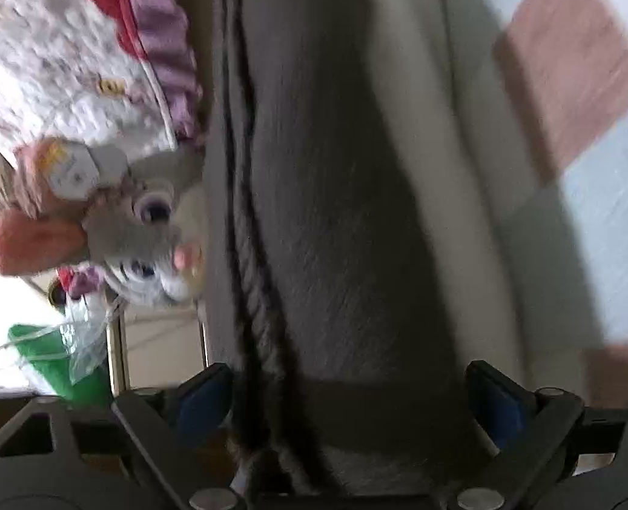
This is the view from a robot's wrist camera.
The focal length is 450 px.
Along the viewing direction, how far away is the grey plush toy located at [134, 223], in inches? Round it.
Approx. 20 in
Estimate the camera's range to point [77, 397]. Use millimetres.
Approx. 648 mm
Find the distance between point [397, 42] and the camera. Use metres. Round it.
Approx. 0.18 m
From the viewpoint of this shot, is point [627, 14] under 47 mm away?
No
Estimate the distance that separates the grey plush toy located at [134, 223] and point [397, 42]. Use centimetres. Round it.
Approx. 41 cm
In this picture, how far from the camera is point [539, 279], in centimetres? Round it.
Approx. 16 cm
